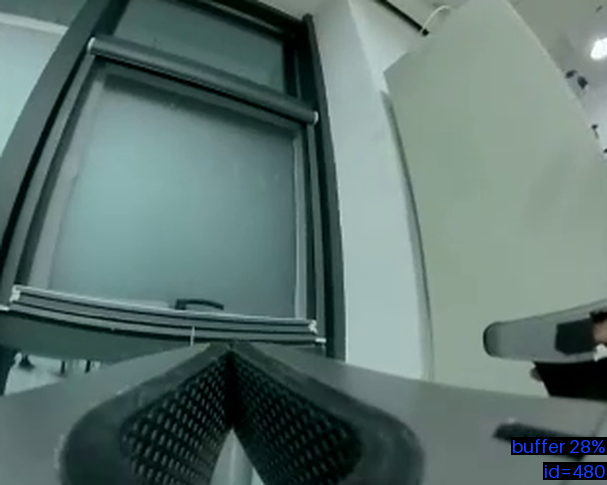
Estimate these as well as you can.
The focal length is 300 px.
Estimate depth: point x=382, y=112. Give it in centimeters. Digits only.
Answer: 87.7
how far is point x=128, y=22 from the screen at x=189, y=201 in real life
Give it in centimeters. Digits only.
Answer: 87.4
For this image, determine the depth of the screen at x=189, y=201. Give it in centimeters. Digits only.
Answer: 81.1
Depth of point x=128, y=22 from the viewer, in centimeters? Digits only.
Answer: 88.0
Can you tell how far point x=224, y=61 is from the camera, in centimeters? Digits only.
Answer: 112.6
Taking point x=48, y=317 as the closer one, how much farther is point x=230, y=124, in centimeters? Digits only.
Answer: 48.9
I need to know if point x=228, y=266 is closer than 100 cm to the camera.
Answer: yes
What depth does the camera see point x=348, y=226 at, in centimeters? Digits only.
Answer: 95.0
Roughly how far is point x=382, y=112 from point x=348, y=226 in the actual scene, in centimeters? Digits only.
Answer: 36.7
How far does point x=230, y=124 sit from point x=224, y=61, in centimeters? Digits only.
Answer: 42.0
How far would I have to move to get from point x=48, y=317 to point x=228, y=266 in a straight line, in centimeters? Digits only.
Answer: 49.0
